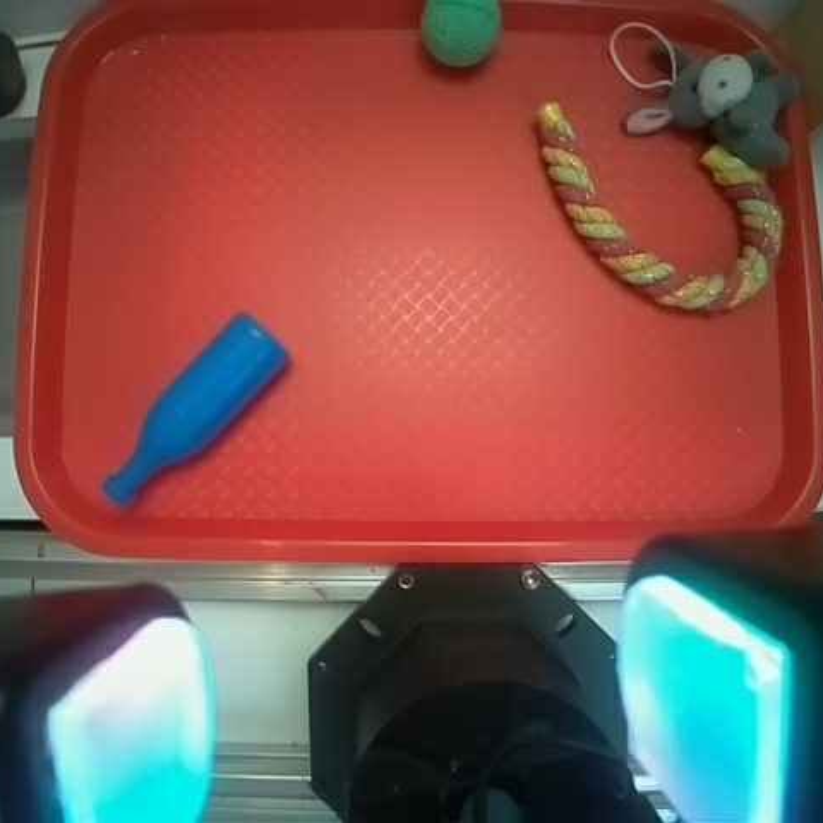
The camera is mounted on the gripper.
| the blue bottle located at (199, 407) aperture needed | 3.3 cm. |
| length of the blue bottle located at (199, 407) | 11.6 cm. |
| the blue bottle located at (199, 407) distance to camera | 27.0 cm. |
